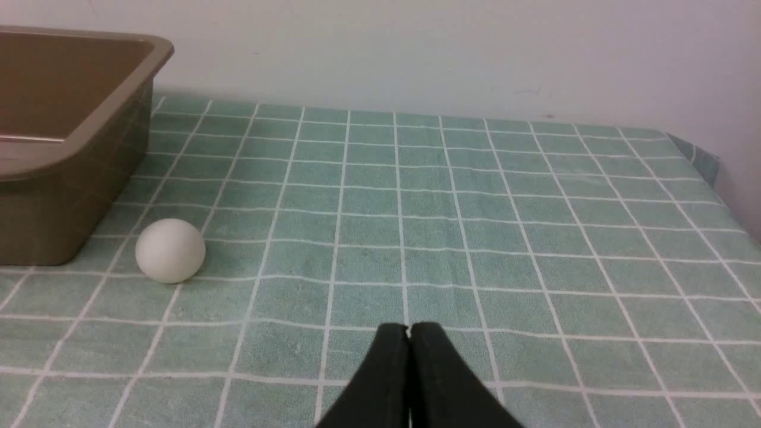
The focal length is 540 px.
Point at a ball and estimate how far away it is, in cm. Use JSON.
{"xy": [170, 249], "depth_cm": 32.8}
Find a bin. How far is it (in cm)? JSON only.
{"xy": [72, 155], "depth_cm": 30.5}
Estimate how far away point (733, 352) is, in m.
0.338
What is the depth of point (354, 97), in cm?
58.2
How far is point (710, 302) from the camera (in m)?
0.374
